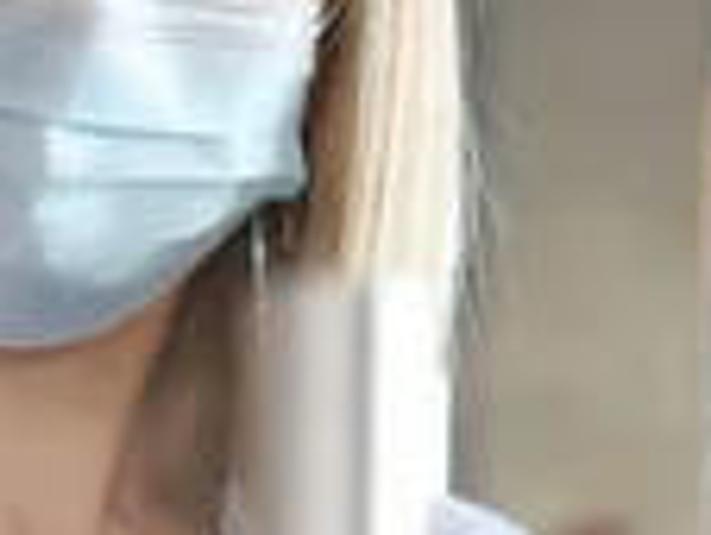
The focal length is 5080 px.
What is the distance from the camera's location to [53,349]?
83cm

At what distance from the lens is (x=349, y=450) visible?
59cm

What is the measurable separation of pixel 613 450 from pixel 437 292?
0.21 feet

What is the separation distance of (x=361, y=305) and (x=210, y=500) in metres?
0.25

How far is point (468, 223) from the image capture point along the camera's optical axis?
3.00ft

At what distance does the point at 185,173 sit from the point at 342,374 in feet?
0.76

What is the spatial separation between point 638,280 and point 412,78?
10cm

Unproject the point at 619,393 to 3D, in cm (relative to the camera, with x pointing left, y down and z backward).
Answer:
(-5, 2, -96)

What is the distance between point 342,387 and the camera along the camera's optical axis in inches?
23.1

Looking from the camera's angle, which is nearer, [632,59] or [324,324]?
[324,324]

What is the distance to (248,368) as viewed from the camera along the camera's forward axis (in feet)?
2.73

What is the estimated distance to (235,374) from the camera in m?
0.84

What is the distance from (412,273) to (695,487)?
92 mm

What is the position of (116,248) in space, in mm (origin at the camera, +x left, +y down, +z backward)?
(38, -3, -818)

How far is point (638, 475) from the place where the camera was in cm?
95

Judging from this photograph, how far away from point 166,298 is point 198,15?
47 millimetres

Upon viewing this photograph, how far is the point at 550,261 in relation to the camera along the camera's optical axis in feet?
3.07

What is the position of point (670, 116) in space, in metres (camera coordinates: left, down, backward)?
(-0.06, -0.03, -0.96)

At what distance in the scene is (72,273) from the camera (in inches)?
32.2
